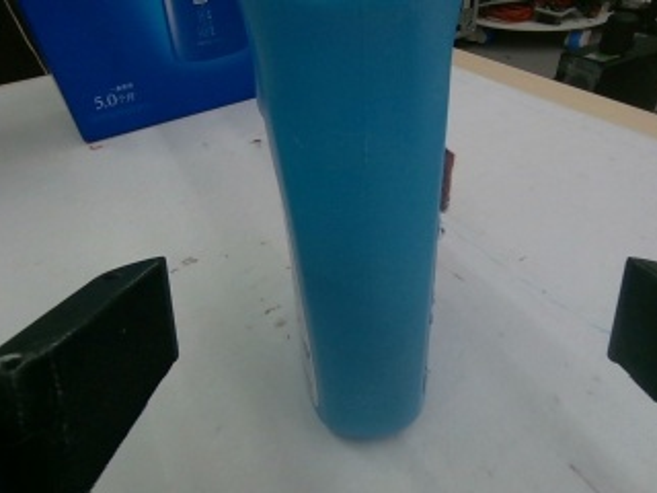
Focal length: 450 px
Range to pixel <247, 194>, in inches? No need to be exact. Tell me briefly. About 12 in from the camera.
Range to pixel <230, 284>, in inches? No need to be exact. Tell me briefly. About 9 in from the camera.
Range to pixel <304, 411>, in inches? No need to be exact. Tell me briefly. About 7 in from the camera.
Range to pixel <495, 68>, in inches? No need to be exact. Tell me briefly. About 18 in from the camera.
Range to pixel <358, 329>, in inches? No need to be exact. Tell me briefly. About 5 in from the camera.
